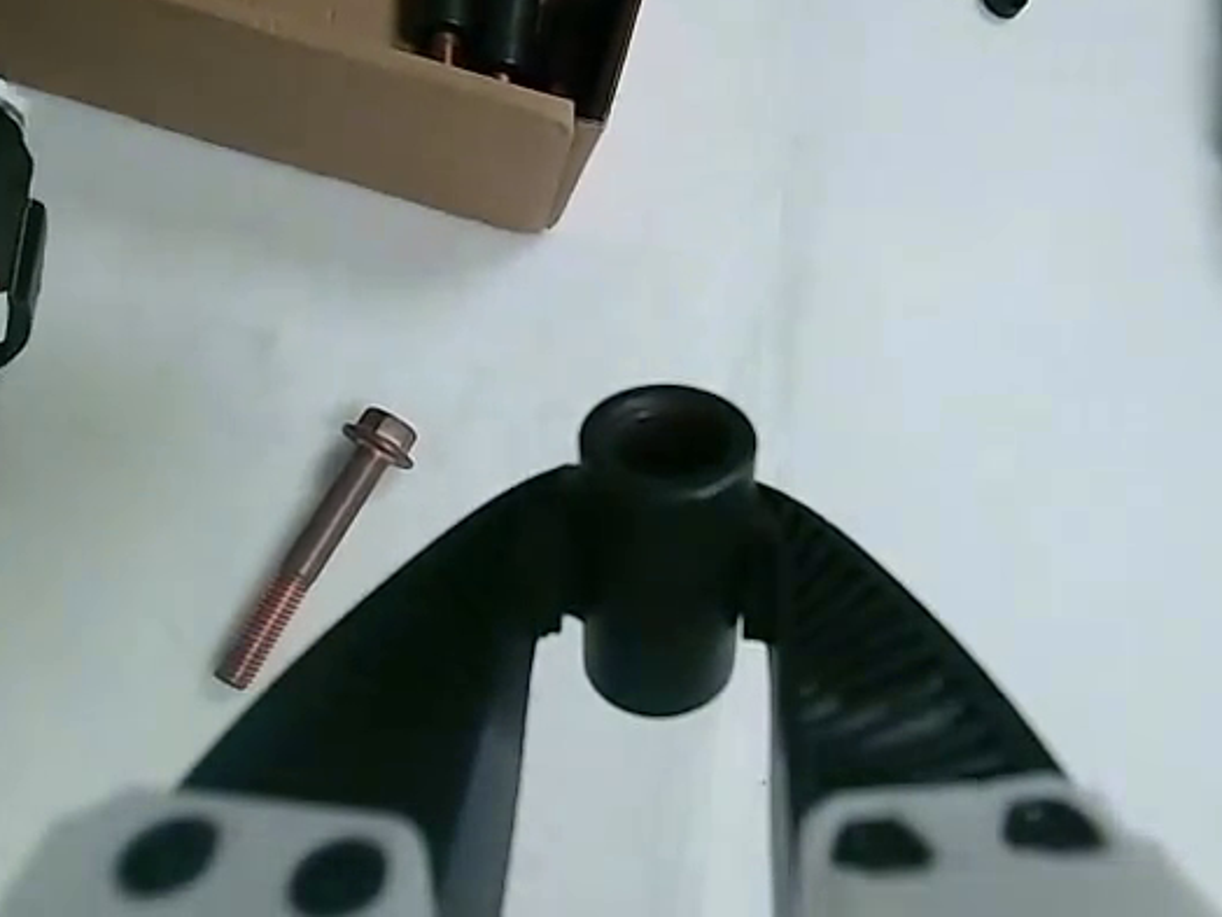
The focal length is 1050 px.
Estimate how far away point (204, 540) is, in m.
0.263
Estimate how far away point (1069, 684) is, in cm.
30.8
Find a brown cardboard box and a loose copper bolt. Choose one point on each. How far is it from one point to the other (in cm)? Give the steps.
Brown cardboard box: pixel (283, 85), depth ≈ 26.5 cm
Loose copper bolt: pixel (315, 542), depth ≈ 26.1 cm
Gap across the image ≈ 11.4 cm
Depth gap = 26.5 − 26.1 = 0.4 cm
Straight-line distance = √(gap across the image² + depth gap²) = √(11.4² + 0.4²) = 11.4 cm
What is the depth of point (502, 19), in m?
0.318
